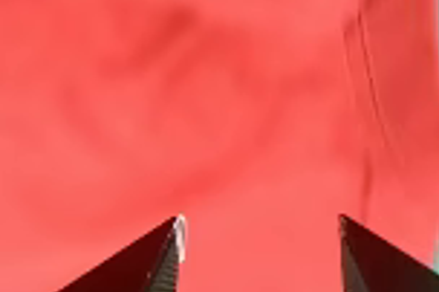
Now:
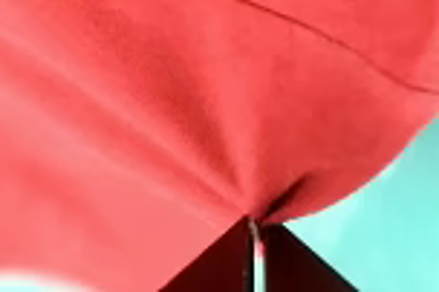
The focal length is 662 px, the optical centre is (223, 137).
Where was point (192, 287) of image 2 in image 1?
on the gripper
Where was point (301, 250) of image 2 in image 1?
on the gripper
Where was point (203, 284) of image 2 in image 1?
on the gripper
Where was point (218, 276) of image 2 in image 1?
on the gripper
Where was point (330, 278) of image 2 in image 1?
on the gripper
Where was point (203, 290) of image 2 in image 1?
on the gripper
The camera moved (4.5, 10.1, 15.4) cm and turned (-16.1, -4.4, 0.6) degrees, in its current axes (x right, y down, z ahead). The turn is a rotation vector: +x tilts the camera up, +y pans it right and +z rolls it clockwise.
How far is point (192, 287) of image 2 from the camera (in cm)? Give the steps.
Same point in image 1: it moves with the camera, so can't triangulate
Depth ~ 12.3 cm
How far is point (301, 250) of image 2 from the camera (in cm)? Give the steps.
Same point in image 1: it moves with the camera, so can't triangulate
Depth ~ 14.1 cm
